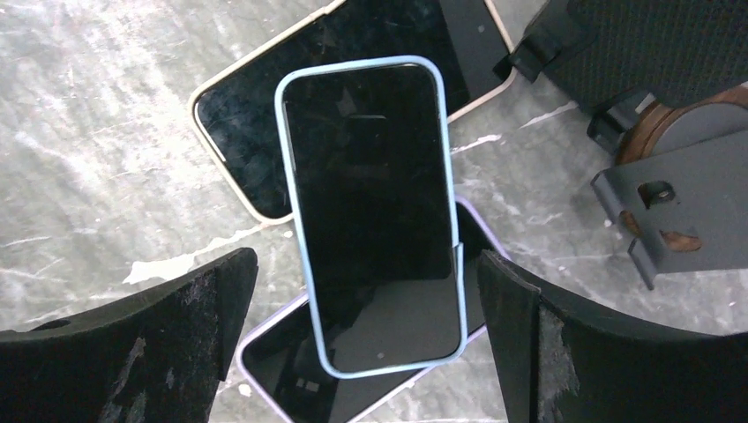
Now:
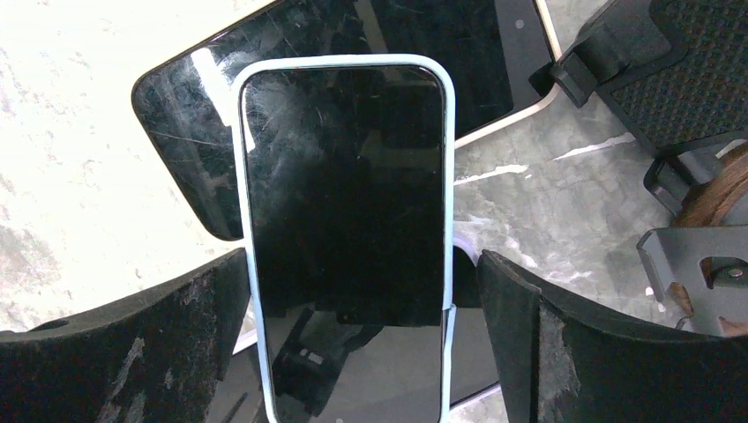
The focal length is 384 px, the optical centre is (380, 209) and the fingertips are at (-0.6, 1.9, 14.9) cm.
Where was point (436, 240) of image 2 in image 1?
[441, 193]
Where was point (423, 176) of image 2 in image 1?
[427, 146]
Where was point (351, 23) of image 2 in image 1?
[358, 39]
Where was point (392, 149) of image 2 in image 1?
[401, 127]
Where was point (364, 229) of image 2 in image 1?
[387, 192]
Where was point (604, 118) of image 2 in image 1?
[552, 92]
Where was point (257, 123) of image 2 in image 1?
[297, 118]
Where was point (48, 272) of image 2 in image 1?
[119, 270]
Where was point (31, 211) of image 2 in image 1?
[104, 218]
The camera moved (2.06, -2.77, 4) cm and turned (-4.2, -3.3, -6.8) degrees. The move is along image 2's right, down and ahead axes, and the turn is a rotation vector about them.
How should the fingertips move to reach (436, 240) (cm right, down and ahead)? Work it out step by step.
In image 1: (441, 193)
Lens distortion: small
With the camera's turn undone = (441, 193) rotated by (4.2, 3.3, 6.8) degrees = (467, 173)
Disparity in y = 173 - 240 = -67 px
Pixels from centre = 173 - 209 = -36 px
Depth = (focal length · move down - pixels from centre · move ahead) / disparity = (384 · (-2.77) - (-36) · 4) / (-67) = (-1063.68 - (-144)) / (-67) = -919.68 / (-67) = 13.7 cm
Right of the camera = (x - centre x) · depth / focal length = (436 - 380) · 13.7 / 384 = 2.0 cm
Down from the camera = (y - centre y) · depth / focal length = (240 - 209) · 13.7 / 384 = 1.1 cm
Offset = (right, down, depth) - fingertips = (2.0, 1.1, 13.7) - (-0.6, 1.9, 14.9) = (2.6, -0.8, -1.2) cm
Between the fingers? maybe
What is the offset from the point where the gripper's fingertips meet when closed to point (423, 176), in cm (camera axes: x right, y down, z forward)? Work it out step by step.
In image 1: (427, 146)
Lens distortion: small
With the camera's turn undone = (427, 146) rotated by (4.2, 3.3, 6.8) degrees = (459, 124)
Disparity in y = 124 - 176 = -52 px
Pixels from centre = 124 - 209 = -85 px
Depth = (focal length · move down - pixels from centre · move ahead) / disparity = (384 · (-2.77) - (-85) · 4) / (-52) = (-1063.68 - (-340)) / (-52) = -723.68 / (-52) = 13.9 cm
Right of the camera = (x - centre x) · depth / focal length = (423 - 380) · 13.9 / 384 = 1.6 cm
Down from the camera = (y - centre y) · depth / focal length = (176 - 209) · 13.9 / 384 = -1.2 cm
Offset = (right, down, depth) - fingertips = (1.6, -1.2, 13.9) - (-0.6, 1.9, 14.9) = (2.2, -3.1, -1.0) cm
Between the fingers? no
